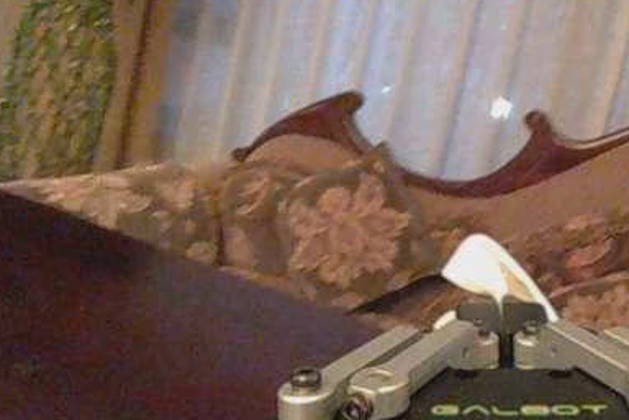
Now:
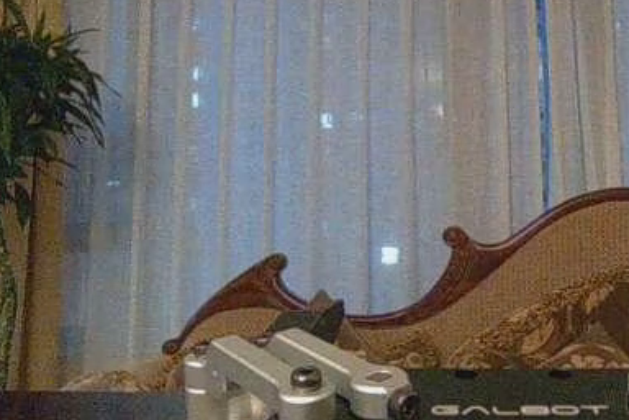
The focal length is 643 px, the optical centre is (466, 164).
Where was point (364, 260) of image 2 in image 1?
[448, 113]
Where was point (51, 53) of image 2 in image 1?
out of view
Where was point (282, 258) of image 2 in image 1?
[359, 98]
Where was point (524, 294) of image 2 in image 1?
[591, 204]
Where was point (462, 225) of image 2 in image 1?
[551, 108]
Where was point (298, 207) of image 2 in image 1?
[397, 45]
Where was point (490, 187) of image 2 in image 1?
[598, 74]
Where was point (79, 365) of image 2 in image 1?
[172, 143]
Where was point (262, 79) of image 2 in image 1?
out of view
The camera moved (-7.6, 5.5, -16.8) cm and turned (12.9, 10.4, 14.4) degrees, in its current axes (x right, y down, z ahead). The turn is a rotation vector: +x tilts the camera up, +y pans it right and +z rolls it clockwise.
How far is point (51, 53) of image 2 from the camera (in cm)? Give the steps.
Match in image 1: out of view, so can't triangulate
Depth by eye ≈ 203.4 cm
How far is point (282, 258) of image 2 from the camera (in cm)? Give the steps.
Match in image 1: (359, 98)
Lens distortion: small
With the camera's turn undone = (359, 98) rotated by (-12.9, -10.4, -14.4) degrees = (238, 288)
Shift in x = 238 - 282 = -44 px
Pixels from centre = 238 - 466 = -228 px
Depth = (focal length × move right - pixels from centre × move ahead) / shift = (643 × (-7.6) - (-228) × (-16.8)) / (-44) = (-4886.8 - 3830.4) / (-44) = -8717.2 / (-44) = 198.1 cm
